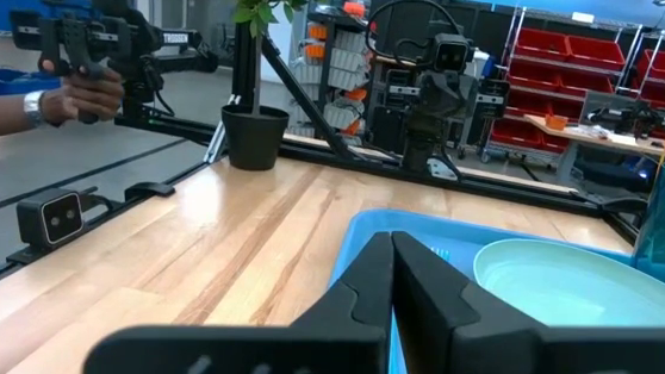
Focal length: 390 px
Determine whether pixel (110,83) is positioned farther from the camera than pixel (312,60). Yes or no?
No
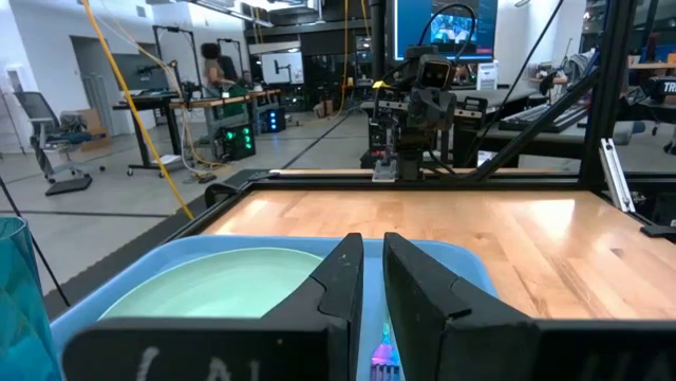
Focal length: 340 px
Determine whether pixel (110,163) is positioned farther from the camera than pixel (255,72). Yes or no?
No
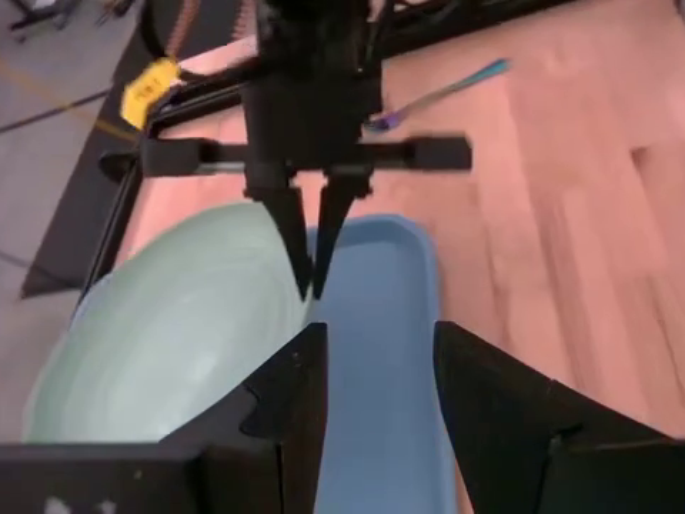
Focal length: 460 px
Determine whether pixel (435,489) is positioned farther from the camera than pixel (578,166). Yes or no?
No
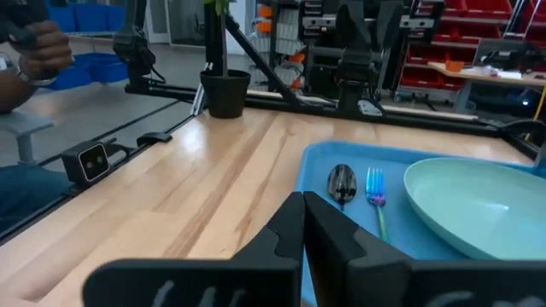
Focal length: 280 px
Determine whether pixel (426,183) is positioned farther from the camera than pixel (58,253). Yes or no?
Yes
